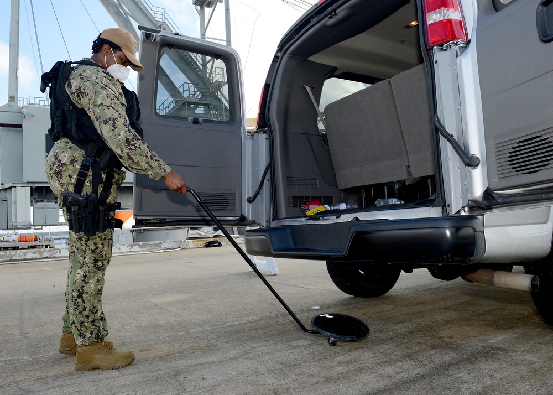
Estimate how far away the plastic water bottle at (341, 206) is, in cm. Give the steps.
Edge pixels: (324, 206), (358, 204)
Actual span ≈ 25.5 cm
Span in the image = √((358 - 324)² + (206 - 204)²) = 34 px
Focal length ≈ 410 px
Depth = focal length × actual span / span in the image = 410 × 25.5 / 34 = 307.5 cm
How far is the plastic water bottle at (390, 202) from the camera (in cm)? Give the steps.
Edge pixels: (374, 204), (403, 200)
Actual span ≈ 19.4 cm
Span in the image = √((403 - 374)² + (204 - 200)²) = 29 px
Depth = focal length × actual span / span in the image = 410 × 19.4 / 29 = 274.3 cm
